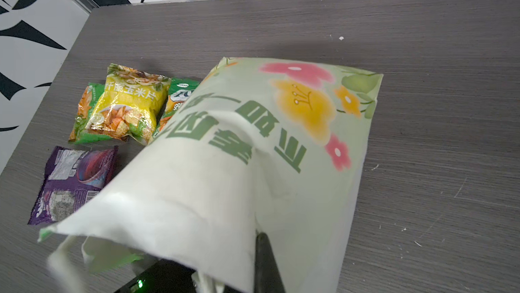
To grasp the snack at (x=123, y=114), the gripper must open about ten centimetres.
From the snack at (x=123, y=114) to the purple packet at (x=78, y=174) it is thirteen centimetres.
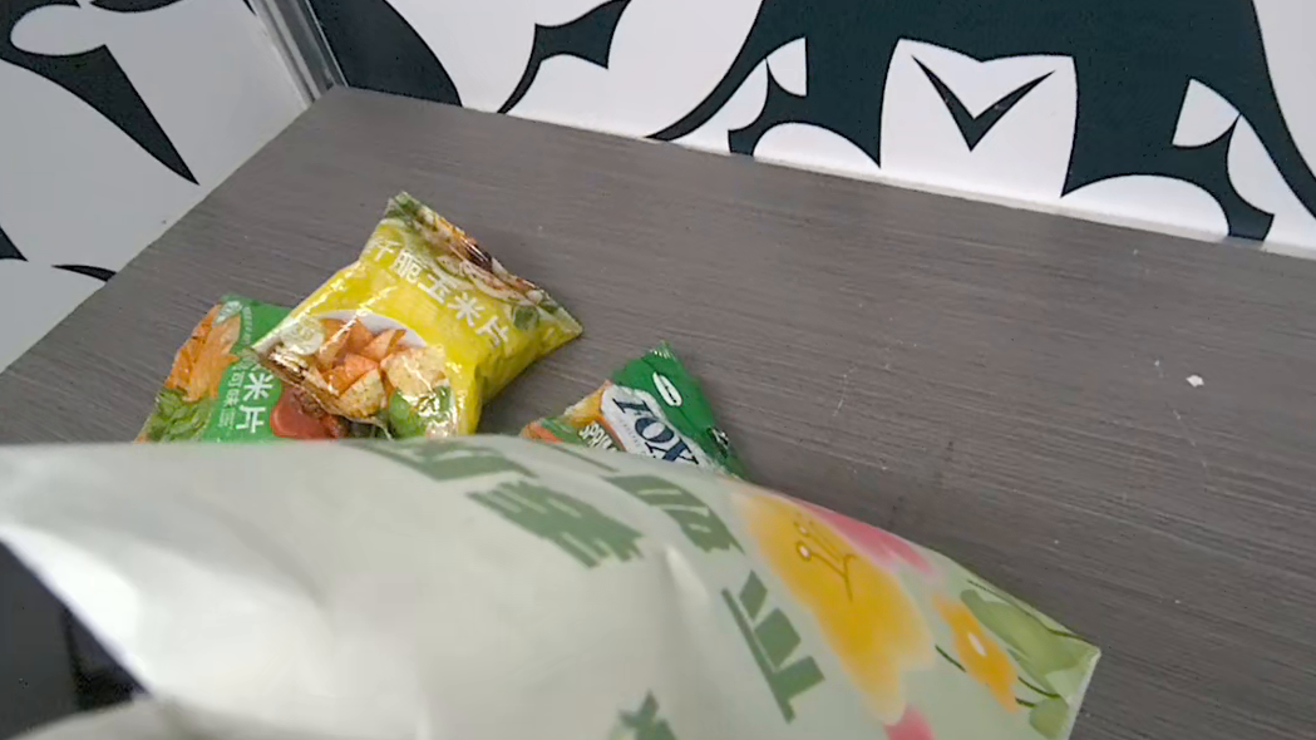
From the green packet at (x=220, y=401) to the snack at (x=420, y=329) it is thirteen centimetres.
